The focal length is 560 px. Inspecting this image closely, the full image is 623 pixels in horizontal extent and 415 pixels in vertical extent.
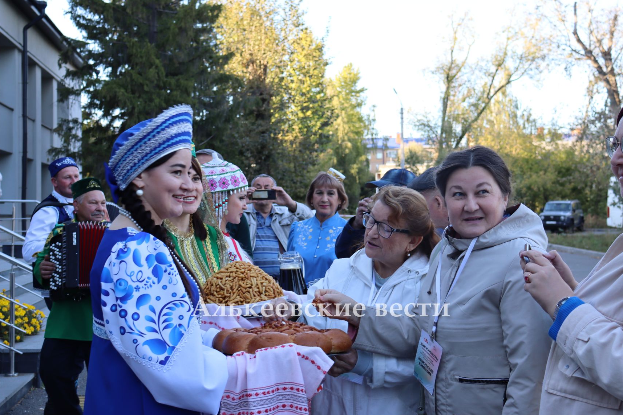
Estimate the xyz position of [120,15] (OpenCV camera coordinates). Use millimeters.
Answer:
(-5699, -5751, 16691)

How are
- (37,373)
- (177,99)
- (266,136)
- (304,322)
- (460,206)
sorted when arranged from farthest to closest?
1. (266,136)
2. (177,99)
3. (37,373)
4. (304,322)
5. (460,206)

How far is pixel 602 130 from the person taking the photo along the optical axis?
22.9 meters

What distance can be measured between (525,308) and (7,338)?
6.36 metres

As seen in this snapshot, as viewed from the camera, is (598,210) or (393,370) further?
(598,210)

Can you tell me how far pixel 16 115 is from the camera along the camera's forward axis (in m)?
18.5

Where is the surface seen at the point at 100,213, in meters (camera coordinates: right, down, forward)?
(-1.98, 0.06, 5.27)

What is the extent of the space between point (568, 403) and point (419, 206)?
1554 mm

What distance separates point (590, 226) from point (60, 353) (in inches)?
1723

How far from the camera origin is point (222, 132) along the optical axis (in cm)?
1856

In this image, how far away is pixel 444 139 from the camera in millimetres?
40393

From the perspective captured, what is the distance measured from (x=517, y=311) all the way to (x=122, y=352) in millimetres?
1611

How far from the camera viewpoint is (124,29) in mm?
16882

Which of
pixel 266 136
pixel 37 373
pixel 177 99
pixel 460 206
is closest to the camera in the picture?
pixel 460 206

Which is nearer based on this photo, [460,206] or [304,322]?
[460,206]

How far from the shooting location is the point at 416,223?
3277mm

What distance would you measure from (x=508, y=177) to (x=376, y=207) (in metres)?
0.80

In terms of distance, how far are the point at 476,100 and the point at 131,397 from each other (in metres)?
40.3

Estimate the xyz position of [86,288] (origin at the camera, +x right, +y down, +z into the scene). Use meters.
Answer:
(-1.95, 0.70, 4.87)

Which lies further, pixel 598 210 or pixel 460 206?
pixel 598 210

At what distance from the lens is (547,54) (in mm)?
24948

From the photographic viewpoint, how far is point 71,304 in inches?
193

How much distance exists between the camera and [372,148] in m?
47.8
